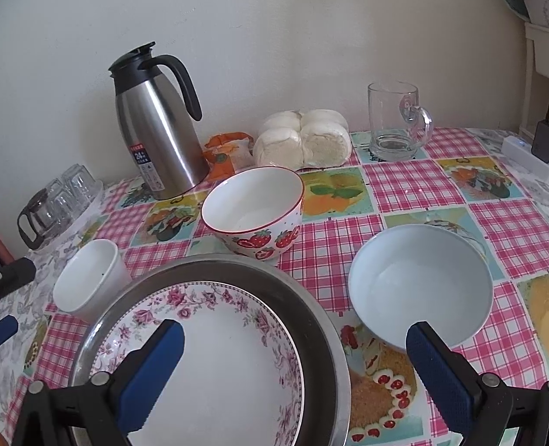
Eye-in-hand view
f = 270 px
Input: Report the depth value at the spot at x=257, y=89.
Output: 0.488 meters from the camera.
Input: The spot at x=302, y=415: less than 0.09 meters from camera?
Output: no
